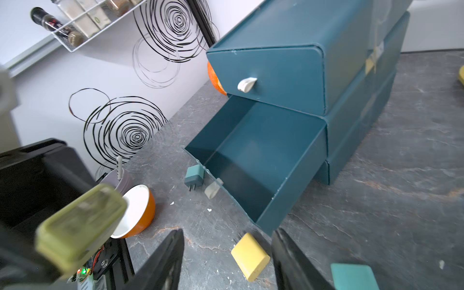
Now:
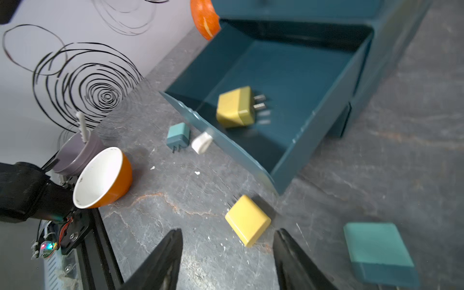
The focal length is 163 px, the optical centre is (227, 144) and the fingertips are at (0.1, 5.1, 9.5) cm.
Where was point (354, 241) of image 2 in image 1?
[338, 280]
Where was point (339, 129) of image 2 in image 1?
[325, 178]
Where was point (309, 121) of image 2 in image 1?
[283, 183]
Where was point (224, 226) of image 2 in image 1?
[230, 260]
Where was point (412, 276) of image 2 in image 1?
out of view
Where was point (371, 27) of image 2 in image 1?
[324, 120]
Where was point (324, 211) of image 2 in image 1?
[315, 251]
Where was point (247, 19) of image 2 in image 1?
[245, 98]
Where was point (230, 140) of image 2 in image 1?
[229, 193]
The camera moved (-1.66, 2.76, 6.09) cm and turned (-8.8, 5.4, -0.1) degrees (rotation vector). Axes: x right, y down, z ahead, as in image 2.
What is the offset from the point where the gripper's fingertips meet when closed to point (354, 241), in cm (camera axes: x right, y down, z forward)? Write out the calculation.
Same point in image 1: (338, 280)
Lens distortion: small
With the camera's turn undone = (338, 280) rotated by (8.8, -5.4, 0.1) degrees = (307, 237)
Shift in x = 307 - 354 = -47 px
Pixels from centre = 307 - 227 = 80 px
Depth = (focal length · move right - pixels from centre · move ahead) / shift = (163 · (-1.66) - 80 · 6.09) / (-47) = (-270.58 - 487.2) / (-47) = -757.78 / (-47) = 16.1 cm
Right of the camera ≈ 12.7 cm
Down from the camera ≈ 9.0 cm
Offset = (right, down, depth) - fingertips = (12.7, 9.0, 16.1) - (0.1, 5.1, 9.5) = (12.6, 3.9, 6.6) cm
If I closed now, would that point be between the fingertips? no
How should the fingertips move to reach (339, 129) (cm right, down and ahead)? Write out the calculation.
Same point in image 1: (325, 178)
Lens distortion: small
With the camera's turn undone = (325, 178) rotated by (8.8, -5.4, 0.1) degrees = (303, 152)
Shift in x = 303 - 339 = -36 px
Pixels from centre = 303 - 227 = 76 px
Depth = (focal length · move right - pixels from centre · move ahead) / shift = (163 · (-1.66) - 76 · 6.09) / (-36) = (-270.58 - 462.84) / (-36) = -733.42 / (-36) = 20.4 cm
Right of the camera = (x - centre x) · depth / focal length = (339 - 227) · 20.4 / 163 = 14.0 cm
Down from the camera = (y - centre y) · depth / focal length = (129 - 144) · 20.4 / 163 = -1.9 cm
Offset = (right, down, depth) - fingertips = (14.0, -1.9, 20.4) - (0.1, 5.1, 9.5) = (13.9, -7.0, 10.9) cm
If I closed now, would that point be between the fingertips? no
